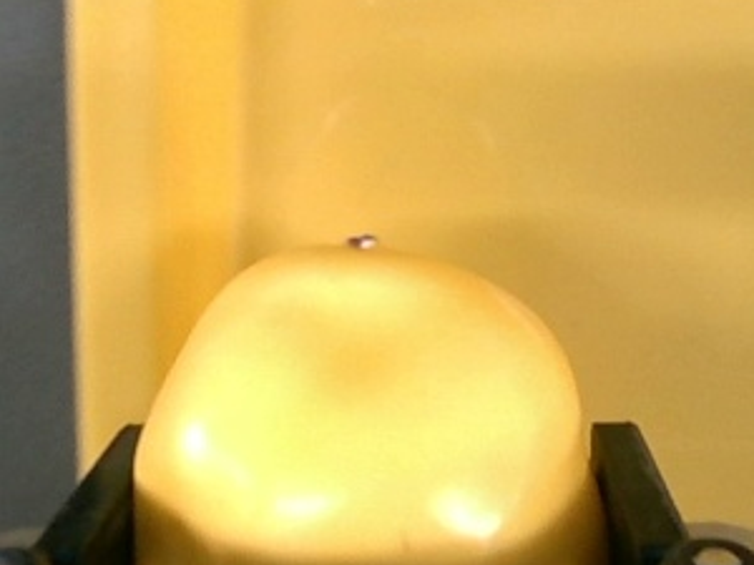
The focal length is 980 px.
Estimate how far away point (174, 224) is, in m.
0.183
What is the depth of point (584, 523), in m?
0.134
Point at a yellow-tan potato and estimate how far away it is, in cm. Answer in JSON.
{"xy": [363, 430], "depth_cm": 13.1}
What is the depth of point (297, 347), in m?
0.138
